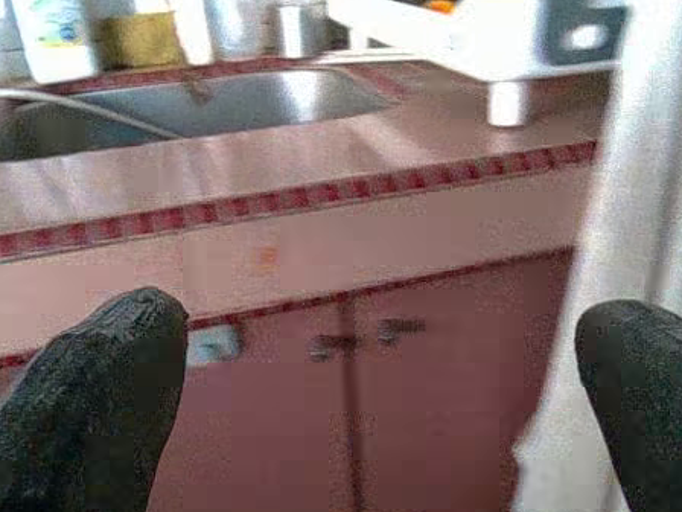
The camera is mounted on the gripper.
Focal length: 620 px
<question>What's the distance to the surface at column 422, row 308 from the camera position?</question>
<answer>52.9cm</answer>
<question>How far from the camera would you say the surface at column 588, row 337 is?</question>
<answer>9.9cm</answer>
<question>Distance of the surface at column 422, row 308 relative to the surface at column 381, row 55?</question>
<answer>38.0cm</answer>
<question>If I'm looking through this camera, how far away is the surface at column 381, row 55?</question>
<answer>76.9cm</answer>
